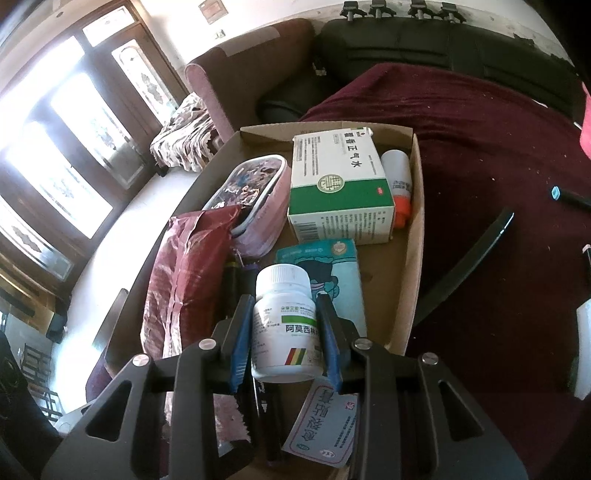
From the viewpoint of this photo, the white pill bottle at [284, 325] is nine centimetres away.
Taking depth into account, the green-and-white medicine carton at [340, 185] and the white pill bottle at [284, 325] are ten centimetres apart.
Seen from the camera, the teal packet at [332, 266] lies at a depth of fourteen centimetres.
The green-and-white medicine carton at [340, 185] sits fourteen centimetres from the camera.
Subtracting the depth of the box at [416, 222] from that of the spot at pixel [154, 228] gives one hundred sixty-seven centimetres.
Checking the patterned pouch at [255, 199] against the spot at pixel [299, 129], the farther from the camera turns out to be the spot at pixel [299, 129].
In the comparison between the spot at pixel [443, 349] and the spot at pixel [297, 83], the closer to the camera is the spot at pixel [443, 349].
